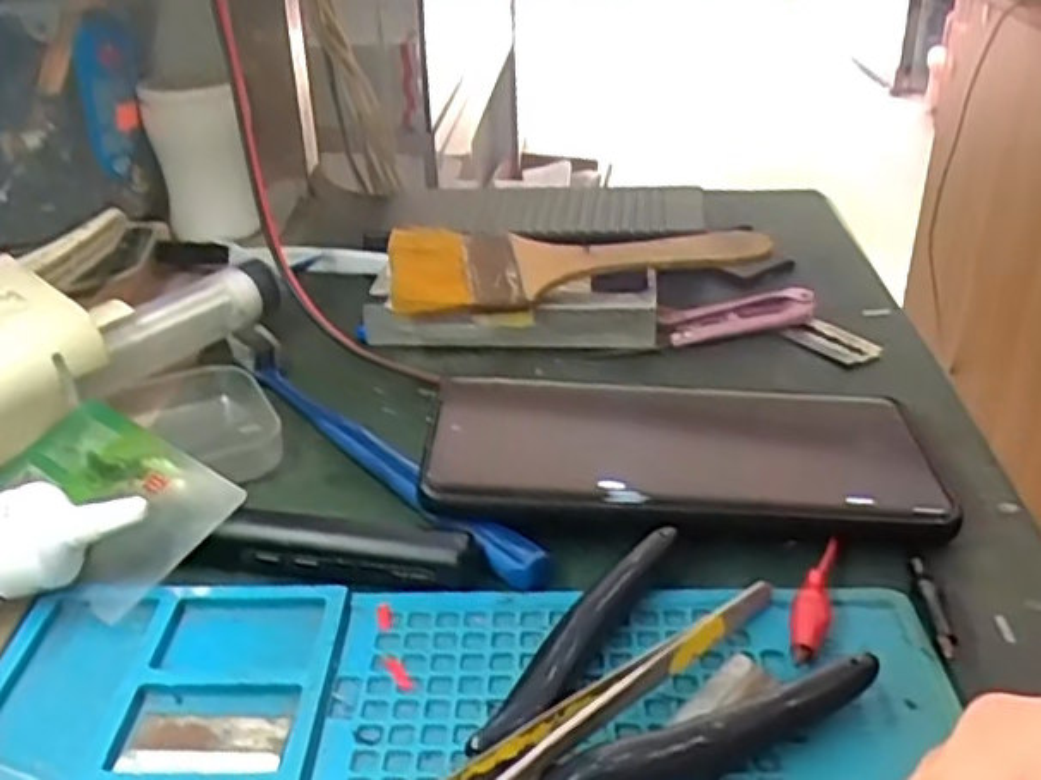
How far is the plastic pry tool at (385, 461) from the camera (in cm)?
34.1
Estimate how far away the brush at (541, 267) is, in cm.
42.2
